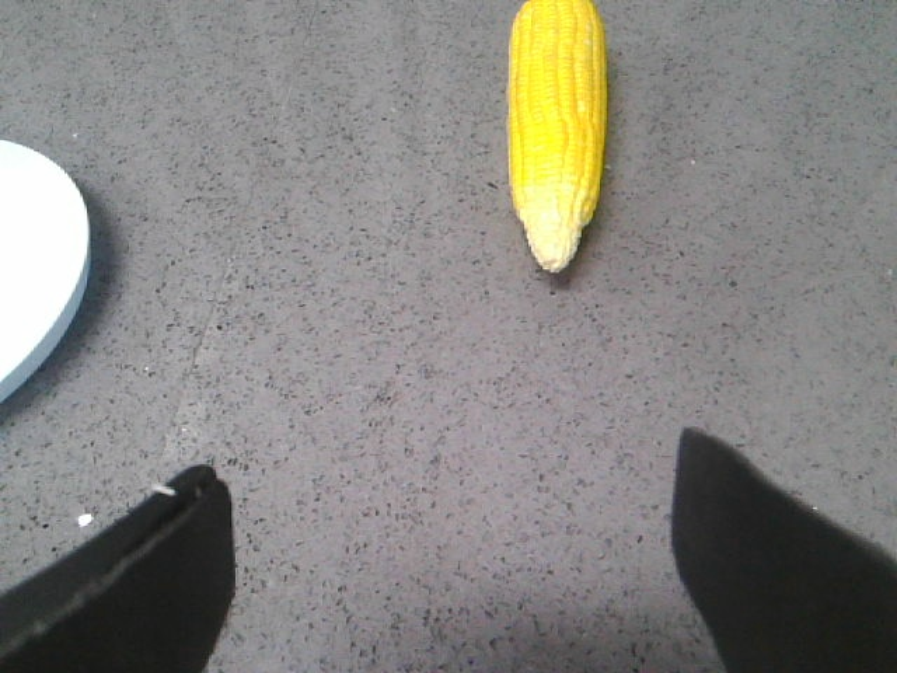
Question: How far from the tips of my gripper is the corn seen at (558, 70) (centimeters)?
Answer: The gap is 28 centimeters.

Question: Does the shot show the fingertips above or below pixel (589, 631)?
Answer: The fingertips appear above pixel (589, 631) in the shot.

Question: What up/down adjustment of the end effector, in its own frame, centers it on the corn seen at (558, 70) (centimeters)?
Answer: It's 7 centimeters up in the gripper's frame.

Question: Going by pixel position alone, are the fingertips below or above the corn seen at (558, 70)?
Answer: The fingertips appear below the corn seen at (558, 70) in the image.

